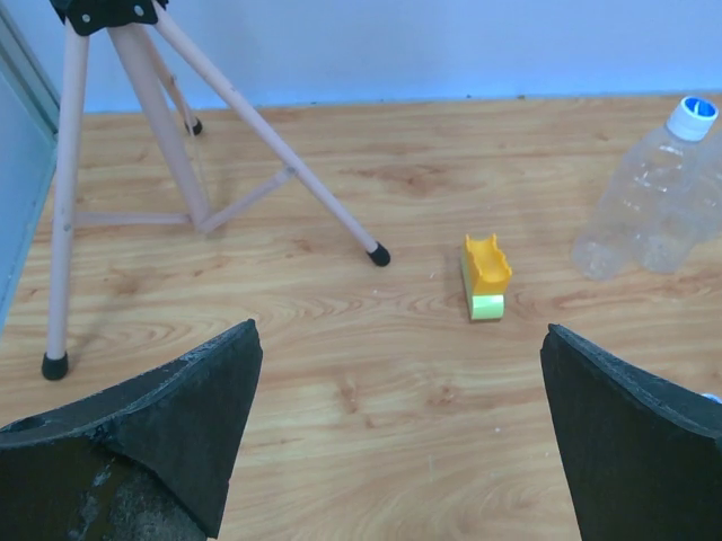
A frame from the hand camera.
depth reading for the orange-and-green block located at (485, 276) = 46cm
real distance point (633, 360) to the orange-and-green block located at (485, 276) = 18cm
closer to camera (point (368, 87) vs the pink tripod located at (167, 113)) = the pink tripod located at (167, 113)
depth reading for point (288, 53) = 65cm
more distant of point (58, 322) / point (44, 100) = point (44, 100)
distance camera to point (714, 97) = 72cm
